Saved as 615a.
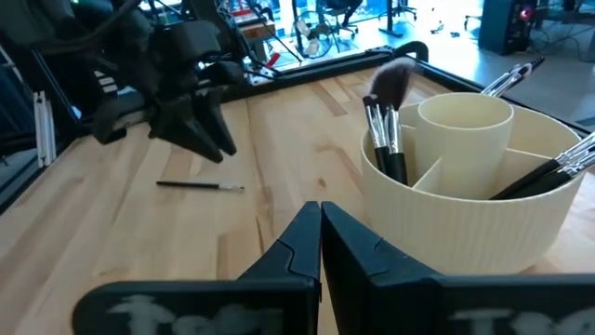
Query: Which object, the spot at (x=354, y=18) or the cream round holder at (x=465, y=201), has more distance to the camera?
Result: The spot at (x=354, y=18).
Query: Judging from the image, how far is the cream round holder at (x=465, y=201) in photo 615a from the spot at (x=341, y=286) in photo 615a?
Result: Around 137 millimeters.
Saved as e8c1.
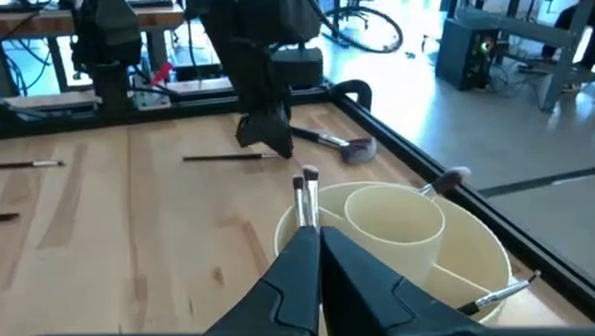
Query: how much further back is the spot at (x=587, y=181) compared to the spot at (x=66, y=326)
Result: Around 1873 millimeters.
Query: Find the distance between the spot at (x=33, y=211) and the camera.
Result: Around 435 millimeters.
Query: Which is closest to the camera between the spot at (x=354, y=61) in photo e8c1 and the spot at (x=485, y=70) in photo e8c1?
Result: The spot at (x=485, y=70) in photo e8c1.
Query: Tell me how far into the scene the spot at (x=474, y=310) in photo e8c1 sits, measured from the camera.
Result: Around 229 millimeters.
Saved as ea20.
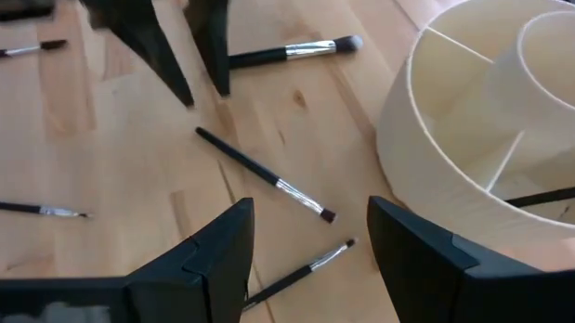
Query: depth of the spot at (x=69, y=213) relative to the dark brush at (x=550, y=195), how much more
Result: Around 61 millimeters.
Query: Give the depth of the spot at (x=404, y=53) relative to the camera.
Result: Around 287 millimeters.
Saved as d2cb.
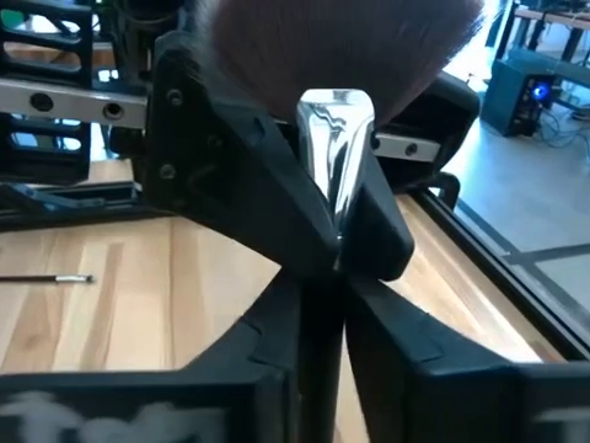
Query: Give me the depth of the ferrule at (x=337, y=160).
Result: Around 103 millimeters.
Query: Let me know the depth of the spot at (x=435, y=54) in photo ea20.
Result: Around 185 millimeters.
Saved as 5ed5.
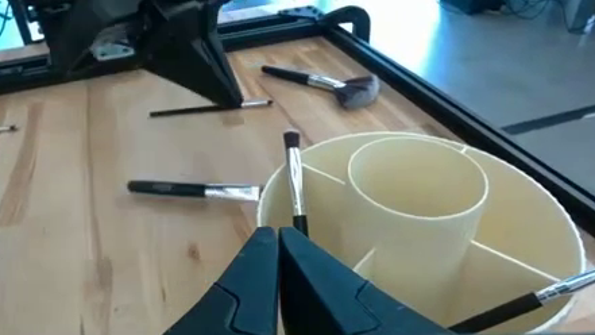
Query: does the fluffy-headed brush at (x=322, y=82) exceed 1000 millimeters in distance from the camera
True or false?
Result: False.
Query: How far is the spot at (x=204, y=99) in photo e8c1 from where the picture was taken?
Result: Around 713 millimeters.
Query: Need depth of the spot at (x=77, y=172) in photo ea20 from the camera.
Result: Around 243 millimeters.
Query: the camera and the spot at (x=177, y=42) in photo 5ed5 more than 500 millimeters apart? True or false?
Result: False.
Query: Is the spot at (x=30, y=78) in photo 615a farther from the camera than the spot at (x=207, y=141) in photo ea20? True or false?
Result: True.
